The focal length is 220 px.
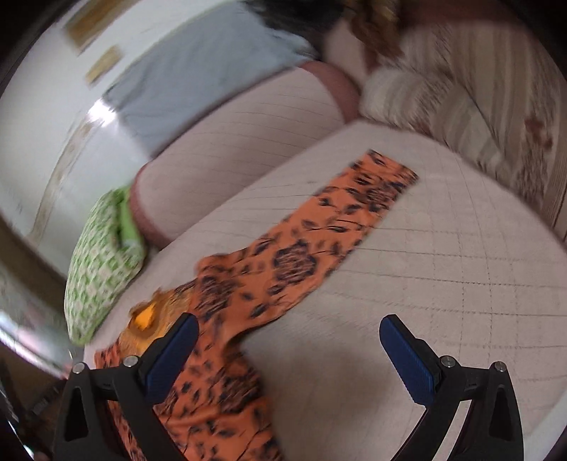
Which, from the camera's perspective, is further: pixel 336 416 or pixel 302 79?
pixel 302 79

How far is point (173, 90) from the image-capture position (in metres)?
0.450

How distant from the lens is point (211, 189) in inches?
20.70

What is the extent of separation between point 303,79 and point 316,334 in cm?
56.7

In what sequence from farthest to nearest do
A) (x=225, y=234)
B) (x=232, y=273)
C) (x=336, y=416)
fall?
(x=225, y=234)
(x=232, y=273)
(x=336, y=416)

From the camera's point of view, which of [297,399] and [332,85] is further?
[332,85]

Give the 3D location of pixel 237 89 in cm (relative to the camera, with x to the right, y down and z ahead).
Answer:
(-13.1, -42.9, 47.6)

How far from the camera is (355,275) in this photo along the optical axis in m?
0.234

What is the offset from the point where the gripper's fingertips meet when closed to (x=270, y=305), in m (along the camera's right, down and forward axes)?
(-0.019, 0.034, 0.129)

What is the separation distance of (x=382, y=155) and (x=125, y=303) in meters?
0.687

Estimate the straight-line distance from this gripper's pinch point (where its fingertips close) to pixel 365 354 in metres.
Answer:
0.108

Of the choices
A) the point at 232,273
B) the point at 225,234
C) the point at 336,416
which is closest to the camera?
the point at 336,416

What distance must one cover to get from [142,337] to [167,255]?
23.0 cm

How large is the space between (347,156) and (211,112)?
40.4cm

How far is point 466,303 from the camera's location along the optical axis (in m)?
0.153

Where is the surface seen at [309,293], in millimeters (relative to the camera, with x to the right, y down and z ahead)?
(27, 54, 248)

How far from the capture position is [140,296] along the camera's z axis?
17.37 inches

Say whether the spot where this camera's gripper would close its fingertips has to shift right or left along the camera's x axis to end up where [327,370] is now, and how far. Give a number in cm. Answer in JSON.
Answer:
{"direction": "right", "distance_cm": 3.9}

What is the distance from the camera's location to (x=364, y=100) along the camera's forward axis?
409mm

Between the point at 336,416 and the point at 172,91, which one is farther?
the point at 172,91

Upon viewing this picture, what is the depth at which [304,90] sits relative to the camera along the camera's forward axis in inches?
17.52

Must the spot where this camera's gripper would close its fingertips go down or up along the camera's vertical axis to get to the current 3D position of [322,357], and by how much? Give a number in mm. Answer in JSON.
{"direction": "down", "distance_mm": 73}

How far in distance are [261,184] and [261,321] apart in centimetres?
31.7

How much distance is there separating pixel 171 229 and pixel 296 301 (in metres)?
0.476

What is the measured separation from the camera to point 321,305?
231 mm

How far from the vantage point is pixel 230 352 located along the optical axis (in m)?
0.228

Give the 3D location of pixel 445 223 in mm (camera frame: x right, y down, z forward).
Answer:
(190, -28, 209)
